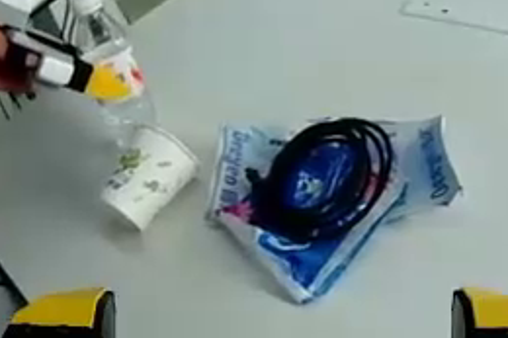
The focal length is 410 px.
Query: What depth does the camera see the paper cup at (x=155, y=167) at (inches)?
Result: 13.4 inches
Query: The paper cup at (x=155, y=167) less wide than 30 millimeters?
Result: Nope
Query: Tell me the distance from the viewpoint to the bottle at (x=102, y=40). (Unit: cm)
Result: 37.4 centimeters
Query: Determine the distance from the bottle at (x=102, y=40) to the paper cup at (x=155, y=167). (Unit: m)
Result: 0.138 meters
